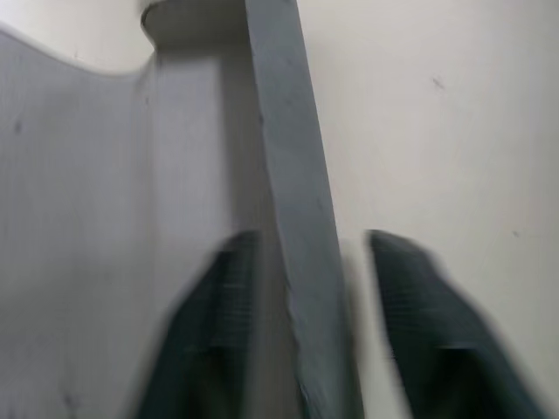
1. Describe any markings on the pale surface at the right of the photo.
It is mostly plain, with a few small dark specks or marks.
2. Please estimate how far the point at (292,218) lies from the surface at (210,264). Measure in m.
Close to 0.023 m.
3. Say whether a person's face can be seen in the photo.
No, there is no face in view.
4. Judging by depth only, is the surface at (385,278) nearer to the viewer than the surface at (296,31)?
yes
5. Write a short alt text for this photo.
A blurry close-up of a grey strip-like edge beside pale surfaces, with two dark gripper fingers at the bottom.
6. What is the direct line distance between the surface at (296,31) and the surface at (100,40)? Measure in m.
Best guess: 0.097 m.
